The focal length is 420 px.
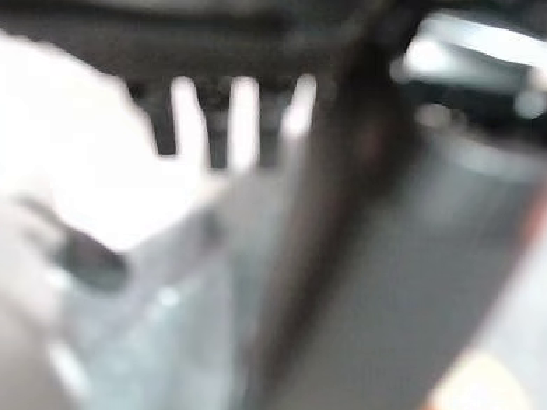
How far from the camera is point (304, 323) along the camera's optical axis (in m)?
0.068

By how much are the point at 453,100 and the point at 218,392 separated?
21.7 cm

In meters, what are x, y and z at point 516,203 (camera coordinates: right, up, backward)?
(0.026, 0.000, -0.047)

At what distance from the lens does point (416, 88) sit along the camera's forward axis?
51mm

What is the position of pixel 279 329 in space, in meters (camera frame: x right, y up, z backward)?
(0.001, -0.022, -0.075)

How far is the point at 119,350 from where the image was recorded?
0.714 ft

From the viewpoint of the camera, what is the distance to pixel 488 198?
4.7 centimetres

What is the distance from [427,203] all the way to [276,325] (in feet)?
0.130

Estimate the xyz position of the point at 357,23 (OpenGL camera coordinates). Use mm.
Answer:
(9, 21, -49)

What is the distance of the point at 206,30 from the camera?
49mm

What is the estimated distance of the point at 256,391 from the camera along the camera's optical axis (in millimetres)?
84

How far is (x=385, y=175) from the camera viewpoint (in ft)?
0.161

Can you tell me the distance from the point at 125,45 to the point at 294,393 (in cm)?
6.5

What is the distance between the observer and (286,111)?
114 millimetres

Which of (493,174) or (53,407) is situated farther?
(53,407)

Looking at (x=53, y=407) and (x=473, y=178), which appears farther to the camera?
(x=53, y=407)

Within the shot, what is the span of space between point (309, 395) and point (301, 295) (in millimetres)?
24

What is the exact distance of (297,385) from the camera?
77 mm
